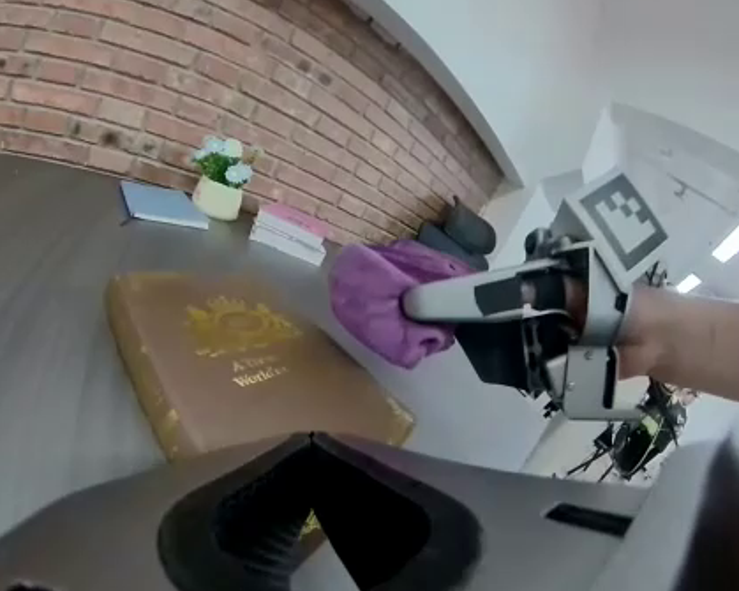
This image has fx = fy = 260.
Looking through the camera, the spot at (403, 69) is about 73.5 cm away.
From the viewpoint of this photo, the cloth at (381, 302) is 18.9 cm away.
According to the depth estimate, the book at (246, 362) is 15.2 cm from the camera.
